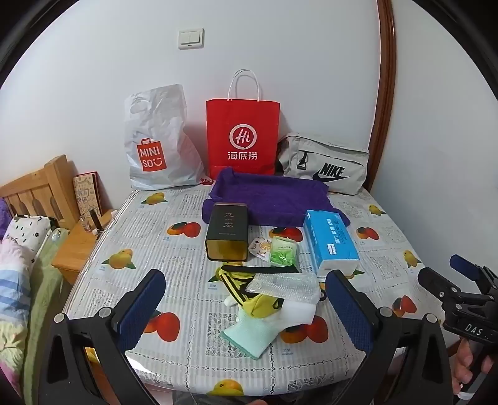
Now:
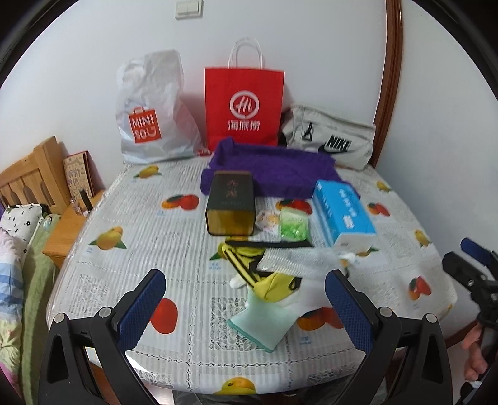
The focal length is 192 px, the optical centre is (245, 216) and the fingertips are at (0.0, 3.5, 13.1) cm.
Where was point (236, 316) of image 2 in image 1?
[228, 329]
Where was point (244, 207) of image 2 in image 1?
[238, 237]
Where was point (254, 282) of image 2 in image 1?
[242, 301]
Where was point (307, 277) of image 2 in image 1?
[289, 298]
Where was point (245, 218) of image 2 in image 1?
[240, 246]
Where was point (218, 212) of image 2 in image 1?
[216, 241]
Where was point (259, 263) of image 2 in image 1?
[247, 286]
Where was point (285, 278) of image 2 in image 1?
[269, 299]
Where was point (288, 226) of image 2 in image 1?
[277, 253]
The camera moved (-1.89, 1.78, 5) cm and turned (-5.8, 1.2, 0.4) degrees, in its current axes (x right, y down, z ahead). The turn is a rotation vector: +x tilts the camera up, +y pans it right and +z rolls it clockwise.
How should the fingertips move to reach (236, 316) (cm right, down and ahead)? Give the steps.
In image 1: (228, 329)
Lens distortion: too large to triangulate
Depth by eye ~ 22.1 cm
Right of the camera ~ -1.2 cm
Down from the camera ~ 12.8 cm
Offset = (right, down, depth) - fingertips = (-1.2, 12.8, 22.1) - (0.0, 3.5, 13.1) = (-1.2, 9.3, 9.0) cm
Between the fingers? no
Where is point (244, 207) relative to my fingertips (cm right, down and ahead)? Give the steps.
In image 1: (238, 237)
Lens distortion: small
With the camera's turn undone = (238, 237) rotated by (5.8, -1.2, -0.4) degrees = (234, 218)
Disparity in y = 218 - 207 = 11 px
Pixels from centre = 218 - 216 = 2 px
Depth = (focal length * move down - pixels from centre * move ahead) / disparity = (192 * 1.78 - 2 * 5) / 11 = (341.76 - 10) / 11 = 331.76 / 11 = 30.2 cm
Right of the camera = (x - centre x) * depth / focal length = (244 - 245) * 30.2 / 192 = -0.2 cm
Down from the camera = (y - centre y) * depth / focal length = (207 - 216) * 30.2 / 192 = -1.4 cm
Offset = (right, down, depth) - fingertips = (-0.2, -1.4, 30.2) - (0.0, 3.5, 13.1) = (-0.2, -4.9, 17.1) cm
Between the fingers? no
